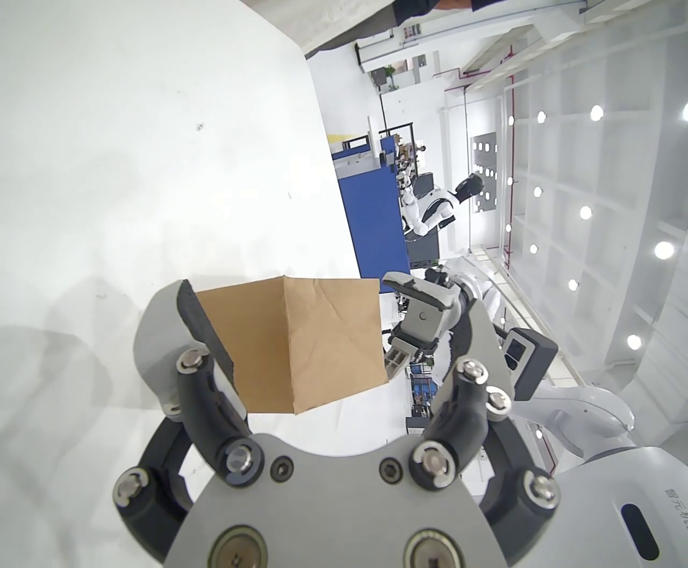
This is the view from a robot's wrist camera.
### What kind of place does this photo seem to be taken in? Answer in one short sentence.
It is a large indoor workspace with robots and ceiling lights.

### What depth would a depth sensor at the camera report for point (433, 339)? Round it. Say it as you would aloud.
Twenty-seven centimetres.

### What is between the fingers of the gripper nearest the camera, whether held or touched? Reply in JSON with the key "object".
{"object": "brown paper bag or folded cardboard"}

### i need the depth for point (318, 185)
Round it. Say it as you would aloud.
Forty-eight centimetres.

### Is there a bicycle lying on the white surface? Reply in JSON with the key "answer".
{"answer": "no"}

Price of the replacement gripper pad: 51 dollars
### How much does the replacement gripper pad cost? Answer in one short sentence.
The replacement gripper pad costs 51 dollars.

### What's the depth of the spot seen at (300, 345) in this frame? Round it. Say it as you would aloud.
Sixteen centimetres.

